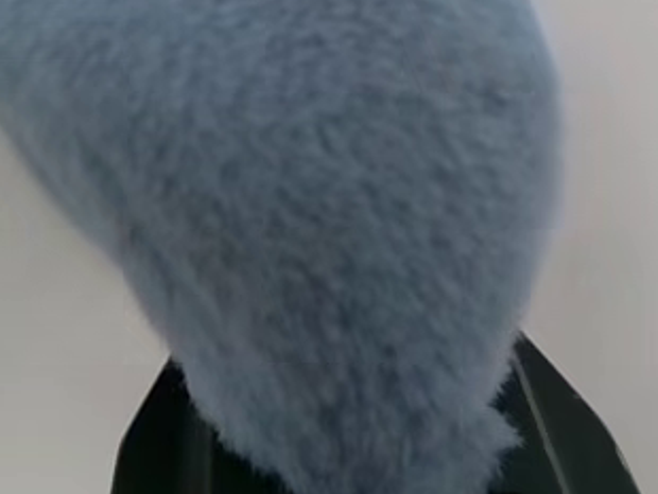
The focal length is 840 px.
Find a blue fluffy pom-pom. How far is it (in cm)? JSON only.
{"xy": [281, 172], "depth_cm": 6.2}
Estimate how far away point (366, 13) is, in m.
0.065
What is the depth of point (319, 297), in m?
0.061
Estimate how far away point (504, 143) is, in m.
0.066
